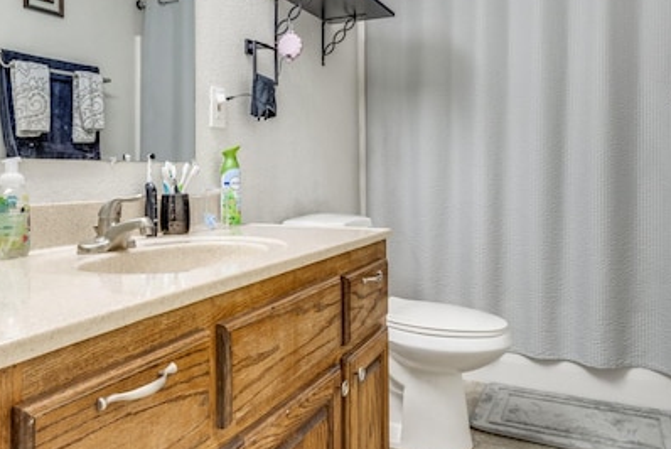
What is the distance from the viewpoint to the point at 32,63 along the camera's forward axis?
3.58 feet

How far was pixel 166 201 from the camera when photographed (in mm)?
1431

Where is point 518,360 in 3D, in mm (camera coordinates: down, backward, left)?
(581, -2662, -787)

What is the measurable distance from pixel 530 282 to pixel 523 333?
0.72 feet

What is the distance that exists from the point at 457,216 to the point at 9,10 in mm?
2026

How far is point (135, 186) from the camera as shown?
1.41 m

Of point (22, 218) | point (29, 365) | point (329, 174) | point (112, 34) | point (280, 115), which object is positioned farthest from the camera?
point (329, 174)

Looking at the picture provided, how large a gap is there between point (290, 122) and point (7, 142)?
1207 mm

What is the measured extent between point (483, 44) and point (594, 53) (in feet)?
1.45

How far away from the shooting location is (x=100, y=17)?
1.25m

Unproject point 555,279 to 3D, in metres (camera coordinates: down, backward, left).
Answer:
(0.22, -2.54, -0.91)

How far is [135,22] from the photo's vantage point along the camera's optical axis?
1.35 m

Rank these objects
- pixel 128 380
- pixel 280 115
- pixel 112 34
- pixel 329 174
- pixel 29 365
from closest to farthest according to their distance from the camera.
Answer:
1. pixel 29 365
2. pixel 128 380
3. pixel 112 34
4. pixel 280 115
5. pixel 329 174

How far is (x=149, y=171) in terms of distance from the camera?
1.45 m

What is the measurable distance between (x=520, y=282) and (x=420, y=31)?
1208 millimetres

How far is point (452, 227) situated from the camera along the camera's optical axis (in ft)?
8.73

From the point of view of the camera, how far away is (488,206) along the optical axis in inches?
102

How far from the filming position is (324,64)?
242cm

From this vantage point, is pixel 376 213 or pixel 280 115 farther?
pixel 376 213

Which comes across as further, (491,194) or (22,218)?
(491,194)

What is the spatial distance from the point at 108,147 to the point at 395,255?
5.52 ft

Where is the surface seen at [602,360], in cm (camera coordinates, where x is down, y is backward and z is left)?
(54, -249, -106)

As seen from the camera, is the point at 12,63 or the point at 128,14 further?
the point at 128,14
